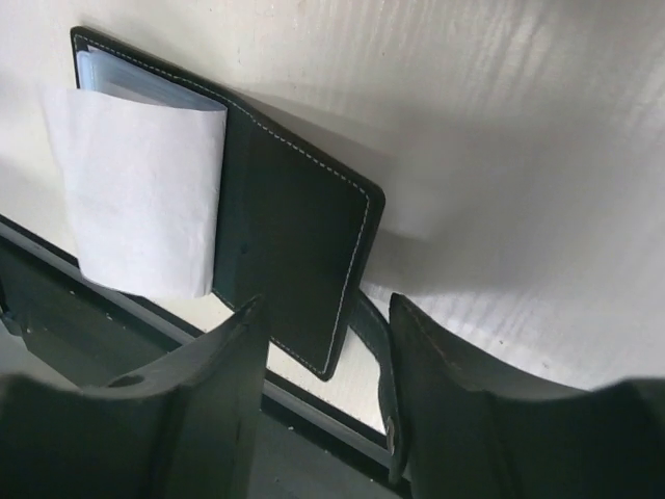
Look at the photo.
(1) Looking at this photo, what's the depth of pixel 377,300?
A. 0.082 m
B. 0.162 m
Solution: B
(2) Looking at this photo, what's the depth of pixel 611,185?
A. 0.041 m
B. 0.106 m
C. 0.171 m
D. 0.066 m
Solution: B
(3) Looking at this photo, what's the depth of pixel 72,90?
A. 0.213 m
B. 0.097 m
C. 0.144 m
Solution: C
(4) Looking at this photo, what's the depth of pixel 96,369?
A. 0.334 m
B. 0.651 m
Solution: A
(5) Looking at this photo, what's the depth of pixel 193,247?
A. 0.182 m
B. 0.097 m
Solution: A
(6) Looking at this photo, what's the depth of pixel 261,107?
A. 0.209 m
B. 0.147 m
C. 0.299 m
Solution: B
